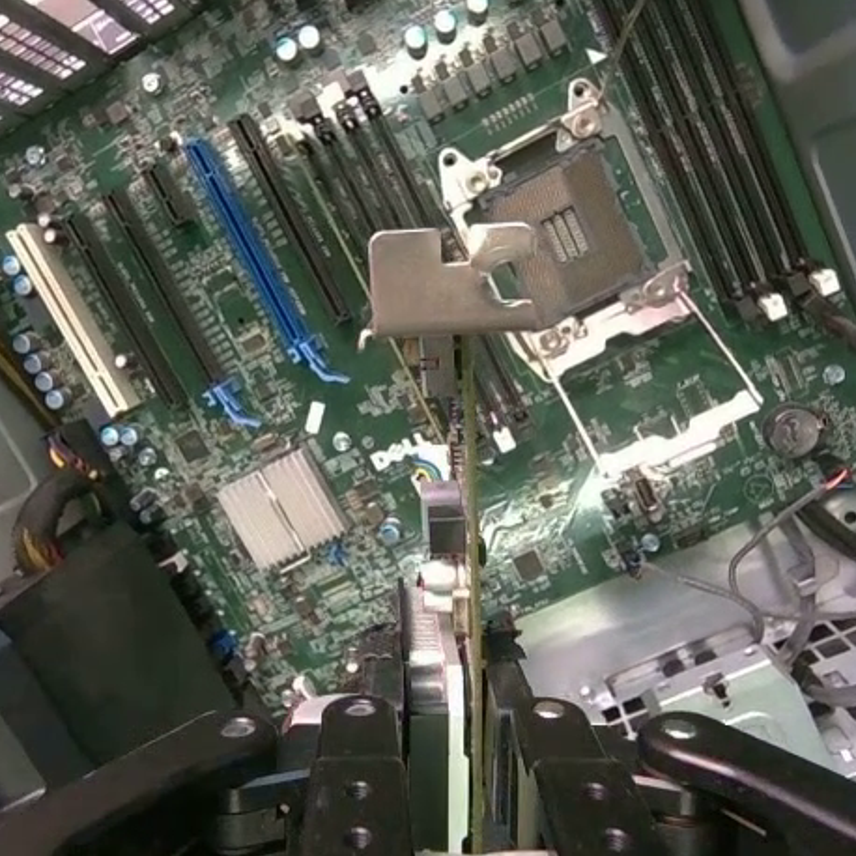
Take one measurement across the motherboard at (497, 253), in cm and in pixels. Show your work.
Actual span ≈ 31.9 cm
Edges: (65, 415), (784, 146)
Span in pixels = √((784 − 65)² + (415 − 146)²) = 768 px
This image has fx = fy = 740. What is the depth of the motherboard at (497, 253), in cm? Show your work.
Depth = focal length × actual span / span in pixels = 740 × 31.9 / 768 = 30.7 cm
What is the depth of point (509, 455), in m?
0.32
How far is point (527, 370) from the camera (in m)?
0.31
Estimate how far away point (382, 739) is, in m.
0.10
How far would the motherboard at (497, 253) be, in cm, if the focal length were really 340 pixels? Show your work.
Depth = focal length × actual span / span in pixels = 340 × 31.9 / 768 = 14.1 cm
